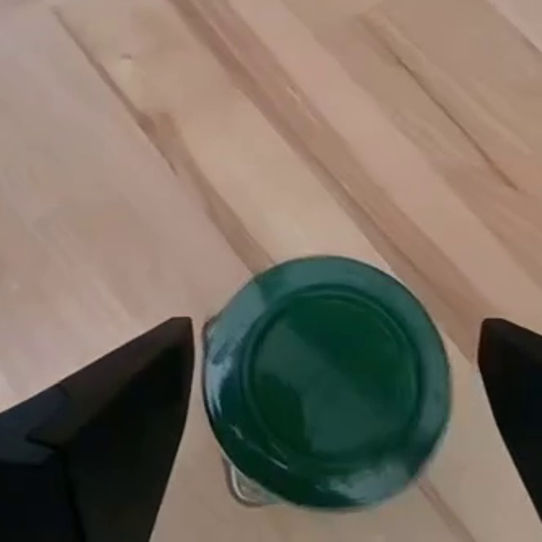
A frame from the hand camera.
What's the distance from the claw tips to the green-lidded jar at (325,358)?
Approximately 1.8 cm.
